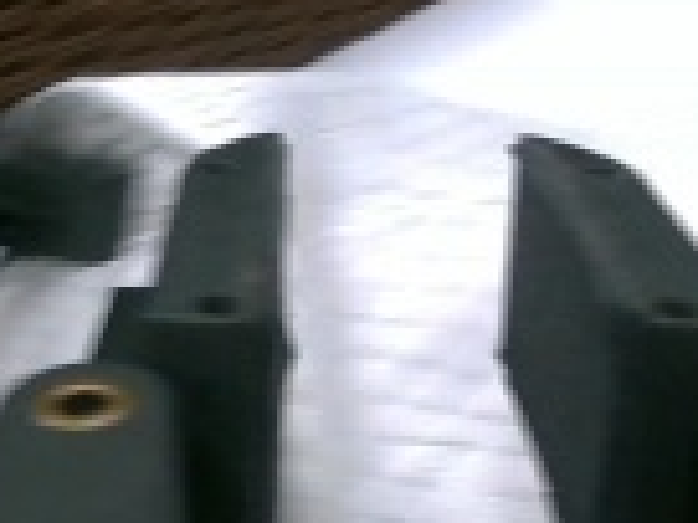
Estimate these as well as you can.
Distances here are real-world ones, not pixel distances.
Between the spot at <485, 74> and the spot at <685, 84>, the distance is 7.9 cm.
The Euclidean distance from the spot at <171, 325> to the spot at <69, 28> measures 33.2 cm.
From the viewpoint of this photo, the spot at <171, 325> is 7.7 cm away.
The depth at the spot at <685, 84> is 44.1 cm.
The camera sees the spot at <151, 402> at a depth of 7.3 cm.
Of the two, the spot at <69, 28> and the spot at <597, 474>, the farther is the spot at <69, 28>.
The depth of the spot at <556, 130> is 42.1 cm.
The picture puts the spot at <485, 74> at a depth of 46.4 cm.
